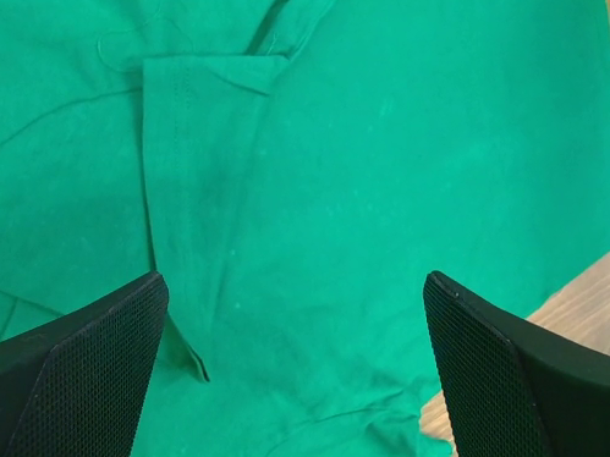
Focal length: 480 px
**What distance is the point at (103, 337) from the camera at? Tell me briefly.**
Close to 10.7 cm.

**What's the depth of the point at (342, 197) in this frame? Tell me briefly.**
Around 30.9 cm.

**please estimate depth for the point at (3, 77)
Answer in a sentence.**
That's 21.0 cm.

